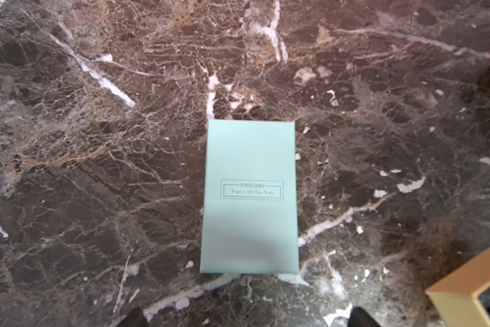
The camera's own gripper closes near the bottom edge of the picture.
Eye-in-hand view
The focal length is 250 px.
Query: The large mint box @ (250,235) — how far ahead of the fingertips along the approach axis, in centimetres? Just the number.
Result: 4.5
